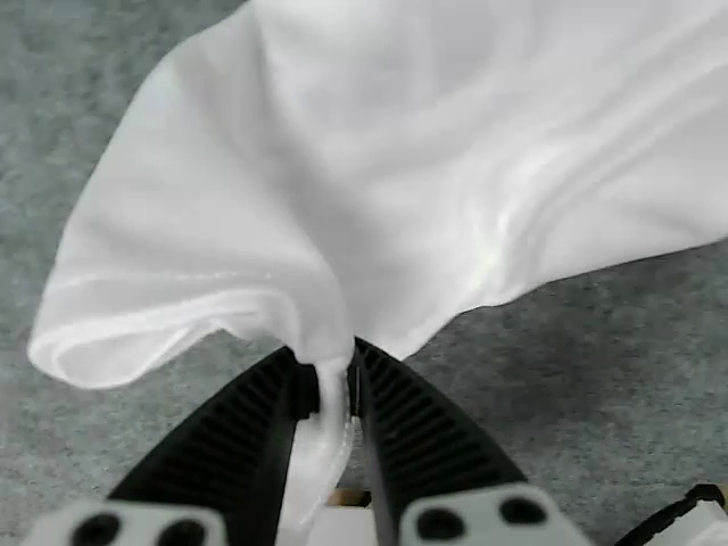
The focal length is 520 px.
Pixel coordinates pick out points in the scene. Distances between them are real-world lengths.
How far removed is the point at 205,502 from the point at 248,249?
10.1 centimetres

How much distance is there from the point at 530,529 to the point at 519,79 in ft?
0.45

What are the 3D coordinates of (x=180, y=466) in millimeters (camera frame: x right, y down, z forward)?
(-27, 32, 82)

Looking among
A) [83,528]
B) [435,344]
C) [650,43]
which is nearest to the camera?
[83,528]

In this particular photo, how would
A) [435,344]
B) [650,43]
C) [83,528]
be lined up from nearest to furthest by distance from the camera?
[83,528] → [650,43] → [435,344]

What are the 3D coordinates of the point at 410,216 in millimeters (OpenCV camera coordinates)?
(21, -18, 186)

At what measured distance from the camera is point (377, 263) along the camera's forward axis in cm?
19.2

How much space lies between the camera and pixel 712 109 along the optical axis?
0.17 metres

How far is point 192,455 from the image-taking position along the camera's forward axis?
0.276 feet

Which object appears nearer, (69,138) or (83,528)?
(83,528)

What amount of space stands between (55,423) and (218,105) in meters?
0.19

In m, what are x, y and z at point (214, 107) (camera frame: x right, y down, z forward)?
(-0.043, -0.051, 0.166)

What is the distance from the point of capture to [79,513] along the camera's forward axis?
70 millimetres

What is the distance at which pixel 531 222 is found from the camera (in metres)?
0.18

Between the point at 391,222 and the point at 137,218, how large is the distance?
0.284ft

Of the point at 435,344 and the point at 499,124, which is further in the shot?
the point at 435,344

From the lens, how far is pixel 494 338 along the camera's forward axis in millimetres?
244

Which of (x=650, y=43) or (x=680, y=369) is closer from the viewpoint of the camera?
(x=650, y=43)

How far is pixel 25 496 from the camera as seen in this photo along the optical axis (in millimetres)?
283

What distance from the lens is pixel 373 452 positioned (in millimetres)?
88

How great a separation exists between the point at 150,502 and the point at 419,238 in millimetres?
135

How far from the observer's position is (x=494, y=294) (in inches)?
7.72

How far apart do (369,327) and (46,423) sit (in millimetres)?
179
